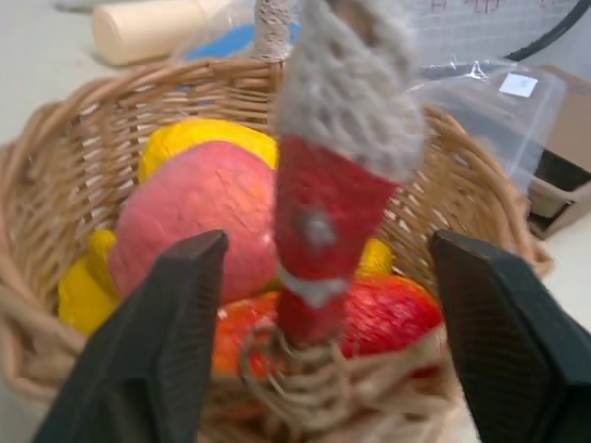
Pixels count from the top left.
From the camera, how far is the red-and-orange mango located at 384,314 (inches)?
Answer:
6.0 inches
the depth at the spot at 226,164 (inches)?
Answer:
6.2 inches
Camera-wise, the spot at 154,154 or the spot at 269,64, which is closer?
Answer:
the spot at 154,154
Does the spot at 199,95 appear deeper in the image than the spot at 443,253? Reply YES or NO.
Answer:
YES
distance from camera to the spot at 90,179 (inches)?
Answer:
8.0 inches
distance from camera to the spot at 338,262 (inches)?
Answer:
2.8 inches
